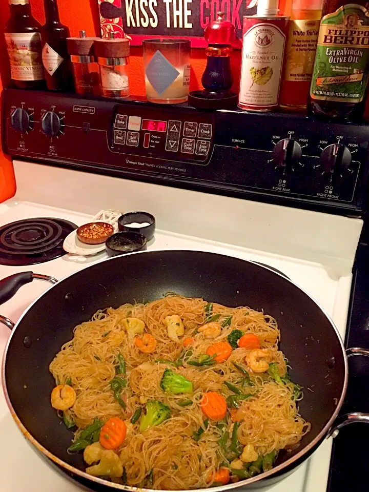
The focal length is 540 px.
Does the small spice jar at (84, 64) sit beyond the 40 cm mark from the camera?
Yes.
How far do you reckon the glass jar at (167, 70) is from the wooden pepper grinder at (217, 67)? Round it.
8 cm.
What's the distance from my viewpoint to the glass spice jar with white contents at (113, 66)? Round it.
87 cm.
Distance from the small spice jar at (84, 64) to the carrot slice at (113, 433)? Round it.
59 cm.
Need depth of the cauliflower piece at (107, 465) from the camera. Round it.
58 cm.
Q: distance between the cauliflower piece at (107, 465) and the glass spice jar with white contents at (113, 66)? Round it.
60 cm.
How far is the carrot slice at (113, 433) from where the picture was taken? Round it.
61 cm.
